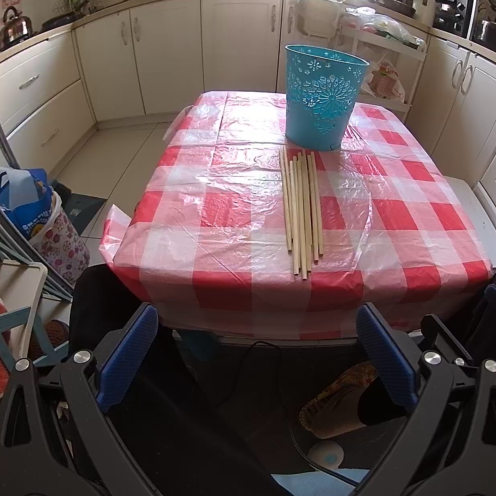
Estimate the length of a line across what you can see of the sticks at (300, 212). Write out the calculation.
True size ≈ 4.7 cm
Opposite edges: (283, 214), (321, 211)
Size in pixels = √((321 - 283)² + (214 - 211)²) = 38 px
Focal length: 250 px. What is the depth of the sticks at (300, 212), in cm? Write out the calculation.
Depth = focal length × true size / size in pixels = 250 × 4.7 / 38 = 30.9 cm
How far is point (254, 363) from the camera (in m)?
0.570
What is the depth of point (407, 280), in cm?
23.3
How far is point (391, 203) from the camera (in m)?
0.312
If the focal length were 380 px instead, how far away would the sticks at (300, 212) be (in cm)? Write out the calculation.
Depth = focal length × true size / size in pixels = 380 × 4.7 / 38 = 47.0 cm
